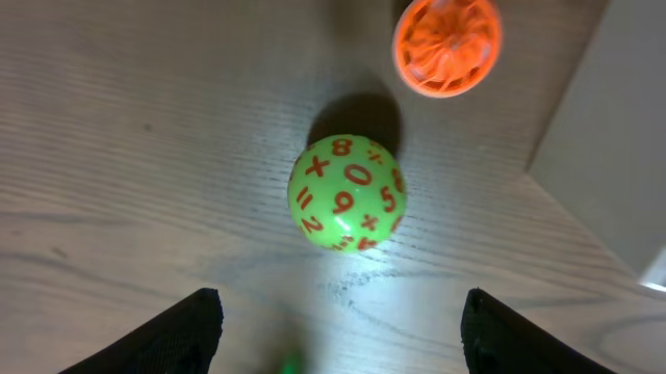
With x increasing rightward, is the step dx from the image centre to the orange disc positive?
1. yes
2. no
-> 1. yes
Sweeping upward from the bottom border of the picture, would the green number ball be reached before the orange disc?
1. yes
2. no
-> 1. yes
